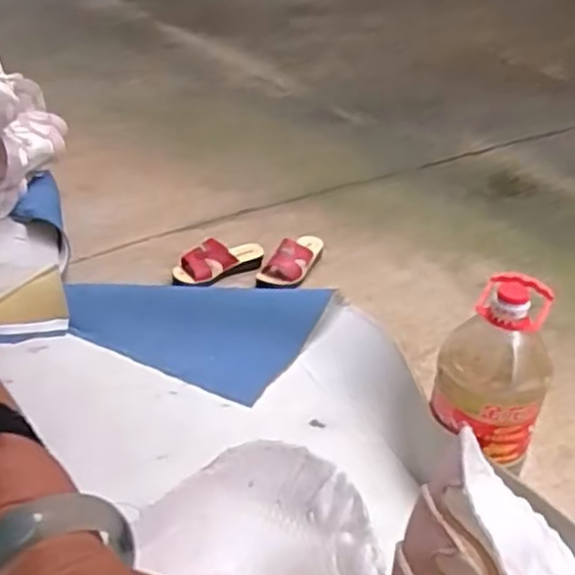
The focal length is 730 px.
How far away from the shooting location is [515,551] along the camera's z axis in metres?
0.438

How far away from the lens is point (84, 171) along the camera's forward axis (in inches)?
77.88

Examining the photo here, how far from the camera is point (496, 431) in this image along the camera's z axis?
1067 mm

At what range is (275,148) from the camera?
2.197 m

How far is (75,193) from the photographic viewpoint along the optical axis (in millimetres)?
1907

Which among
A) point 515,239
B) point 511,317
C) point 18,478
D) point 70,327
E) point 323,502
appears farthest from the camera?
point 515,239

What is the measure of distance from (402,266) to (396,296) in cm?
11.7

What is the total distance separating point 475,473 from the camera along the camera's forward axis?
1.490 feet

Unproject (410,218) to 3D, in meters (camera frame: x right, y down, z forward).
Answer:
(0.309, -0.181, 1.914)

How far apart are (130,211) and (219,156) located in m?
0.421

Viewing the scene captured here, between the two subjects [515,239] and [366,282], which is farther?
[515,239]

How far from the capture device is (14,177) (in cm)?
168.1

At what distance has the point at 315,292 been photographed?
1.479m

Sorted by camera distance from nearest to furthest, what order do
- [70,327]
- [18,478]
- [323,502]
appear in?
[18,478]
[323,502]
[70,327]

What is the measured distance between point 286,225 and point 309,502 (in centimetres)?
148.4

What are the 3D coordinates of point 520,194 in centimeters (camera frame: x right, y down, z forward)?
(64.0, -26.4, 209.4)

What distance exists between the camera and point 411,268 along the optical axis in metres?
1.692

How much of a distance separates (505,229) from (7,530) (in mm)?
1820

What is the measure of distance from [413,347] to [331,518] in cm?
112.1

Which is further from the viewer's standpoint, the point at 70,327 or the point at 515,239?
the point at 515,239

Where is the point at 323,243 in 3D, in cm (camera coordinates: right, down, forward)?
(7.9, -10.5, 173.4)

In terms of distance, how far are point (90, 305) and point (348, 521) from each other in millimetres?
1203
